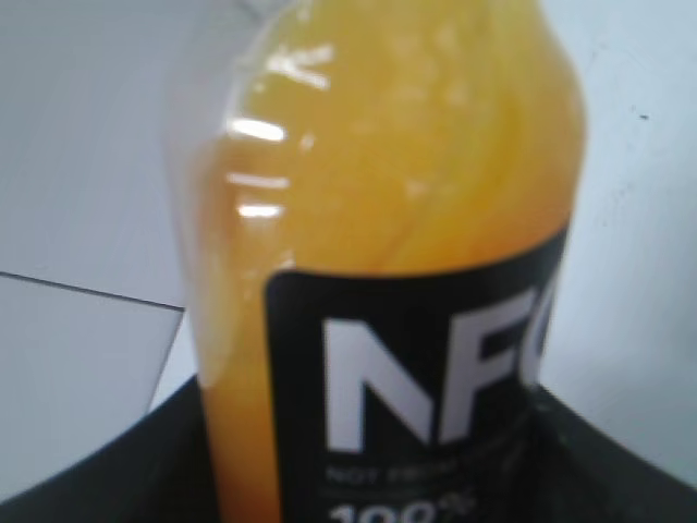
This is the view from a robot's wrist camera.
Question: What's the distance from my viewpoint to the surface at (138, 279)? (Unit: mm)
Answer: 394 millimeters

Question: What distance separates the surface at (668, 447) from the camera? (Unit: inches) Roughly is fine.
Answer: 6 inches

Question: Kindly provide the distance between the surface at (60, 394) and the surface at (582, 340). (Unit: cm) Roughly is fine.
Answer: 35 centimeters

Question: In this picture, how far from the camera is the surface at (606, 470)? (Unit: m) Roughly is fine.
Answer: 0.07 meters

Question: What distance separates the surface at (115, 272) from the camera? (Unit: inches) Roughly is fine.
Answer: 15 inches

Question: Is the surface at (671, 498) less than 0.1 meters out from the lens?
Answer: yes

